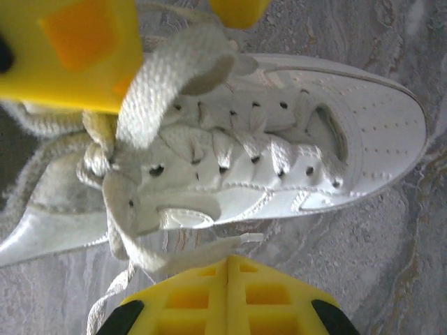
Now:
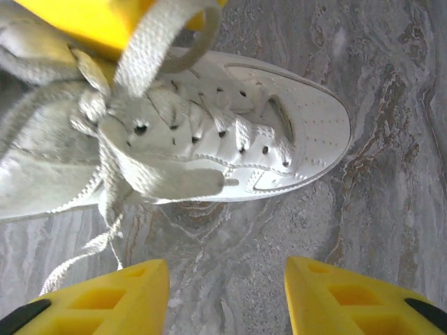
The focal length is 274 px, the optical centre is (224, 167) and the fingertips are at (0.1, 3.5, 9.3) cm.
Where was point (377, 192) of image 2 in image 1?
out of view
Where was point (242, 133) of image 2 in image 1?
[279, 156]
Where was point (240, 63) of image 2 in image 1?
[284, 65]
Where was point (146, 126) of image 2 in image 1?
[162, 167]
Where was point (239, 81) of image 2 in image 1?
[280, 90]
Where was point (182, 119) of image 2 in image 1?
[203, 153]
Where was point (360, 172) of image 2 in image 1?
[442, 174]
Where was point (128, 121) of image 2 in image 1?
[134, 173]
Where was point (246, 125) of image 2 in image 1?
[283, 147]
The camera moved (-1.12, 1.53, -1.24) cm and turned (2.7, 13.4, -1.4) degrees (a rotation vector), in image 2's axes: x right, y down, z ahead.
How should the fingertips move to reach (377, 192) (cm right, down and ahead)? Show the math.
Same point in image 1: out of view, so can't triangulate
Depth by eye ≈ 25.7 cm
Right of the camera ≈ 14.5 cm
Down from the camera ≈ 2.4 cm
From the fingertips = (right, down, depth) − fingertips = (14.5, 2.4, 25.7) − (0.1, 3.5, 9.3) = (14.4, -1.1, 16.4) cm
Between the fingers? no
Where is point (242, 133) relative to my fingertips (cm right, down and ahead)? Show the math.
Same point in image 1: (279, 156)
Lens distortion: small
With the camera's turn undone = (279, 156) rotated by (-2.7, -13.4, 1.4) degrees = (214, 170)
Disparity in y = 170 − 133 = 37 px
Pixels from centre = 170 − 167 = 3 px
Depth = (focal length × move down − pixels from centre × move ahead) ÷ disparity = (274 × 1.53 − 3 × (-1.24)) ÷ 37 = (419.22 − (-3.72)) ÷ 37 = 422.94 ÷ 37 = 11.4 cm
Right of the camera = (x − centre x) × depth ÷ focal length = (242 − 224) × 11.4 ÷ 274 = 0.7 cm
Down from the camera = (y − centre y) × depth ÷ focal length = (133 − 167) × 11.4 ÷ 274 = -1.4 cm
From the fingertips = (right, down, depth) − fingertips = (0.7, -1.4, 11.4) − (0.1, 3.5, 9.3) = (0.6, -4.9, 2.1) cm
Between the fingers? no
